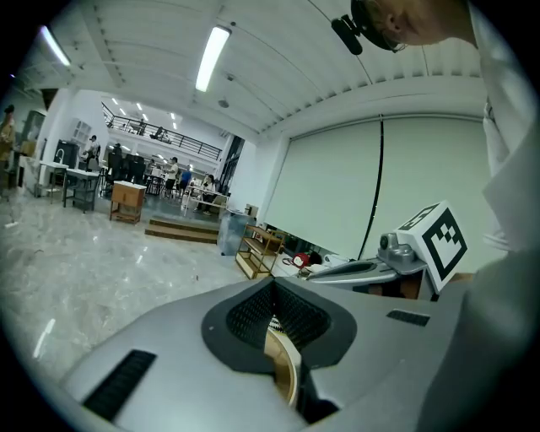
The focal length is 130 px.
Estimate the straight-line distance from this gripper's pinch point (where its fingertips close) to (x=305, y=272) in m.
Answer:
1.39

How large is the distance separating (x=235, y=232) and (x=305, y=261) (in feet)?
4.08

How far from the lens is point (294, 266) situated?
1.61 metres

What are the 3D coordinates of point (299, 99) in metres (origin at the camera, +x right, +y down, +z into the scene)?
(0.458, -1.842, 1.615)

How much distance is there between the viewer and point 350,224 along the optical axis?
130.2 centimetres

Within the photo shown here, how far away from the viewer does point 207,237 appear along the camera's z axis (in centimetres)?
242.7

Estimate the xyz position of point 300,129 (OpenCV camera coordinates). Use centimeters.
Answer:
(54.2, -152.6, 201.1)

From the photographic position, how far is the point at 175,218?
243.3 cm

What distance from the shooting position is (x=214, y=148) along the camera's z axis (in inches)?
186.43

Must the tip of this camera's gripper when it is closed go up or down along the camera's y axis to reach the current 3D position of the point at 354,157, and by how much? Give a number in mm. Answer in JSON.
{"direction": "up", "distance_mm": 765}

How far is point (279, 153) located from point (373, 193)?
179.7cm

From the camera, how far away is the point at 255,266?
1912 mm

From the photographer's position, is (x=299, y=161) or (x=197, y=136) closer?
(x=299, y=161)

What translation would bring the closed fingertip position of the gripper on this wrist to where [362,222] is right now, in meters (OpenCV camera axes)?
(0.987, 0.035, 1.096)

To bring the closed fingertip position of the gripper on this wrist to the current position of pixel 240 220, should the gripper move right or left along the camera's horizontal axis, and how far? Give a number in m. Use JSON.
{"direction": "left", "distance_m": 0.524}

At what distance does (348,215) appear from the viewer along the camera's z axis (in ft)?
4.41

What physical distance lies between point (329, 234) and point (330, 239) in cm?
6.3

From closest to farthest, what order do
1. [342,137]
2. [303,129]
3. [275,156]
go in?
[342,137] → [303,129] → [275,156]

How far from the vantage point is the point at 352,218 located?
129.8cm

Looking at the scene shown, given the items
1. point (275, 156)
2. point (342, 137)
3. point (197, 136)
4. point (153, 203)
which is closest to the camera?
point (342, 137)

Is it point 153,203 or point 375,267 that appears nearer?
point 375,267

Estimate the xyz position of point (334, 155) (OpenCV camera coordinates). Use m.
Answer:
(0.891, -0.819, 1.577)

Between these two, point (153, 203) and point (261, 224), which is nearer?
point (261, 224)

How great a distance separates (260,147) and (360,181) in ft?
8.24

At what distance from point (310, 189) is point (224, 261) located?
1756mm

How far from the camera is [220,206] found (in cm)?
329.5

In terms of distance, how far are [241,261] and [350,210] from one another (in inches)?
65.07
